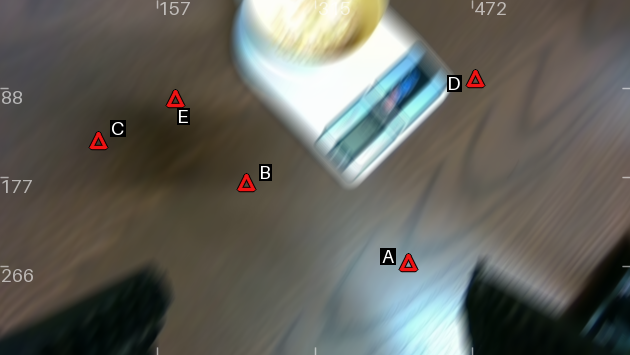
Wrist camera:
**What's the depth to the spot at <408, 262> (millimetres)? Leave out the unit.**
330

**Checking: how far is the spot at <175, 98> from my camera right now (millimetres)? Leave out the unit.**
340

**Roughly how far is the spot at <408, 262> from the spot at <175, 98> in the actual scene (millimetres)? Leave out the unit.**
300

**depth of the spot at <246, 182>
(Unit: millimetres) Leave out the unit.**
332

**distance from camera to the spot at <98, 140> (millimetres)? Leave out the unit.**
330

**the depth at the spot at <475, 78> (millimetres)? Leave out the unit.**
362

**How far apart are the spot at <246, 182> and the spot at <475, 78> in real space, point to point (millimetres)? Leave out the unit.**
282

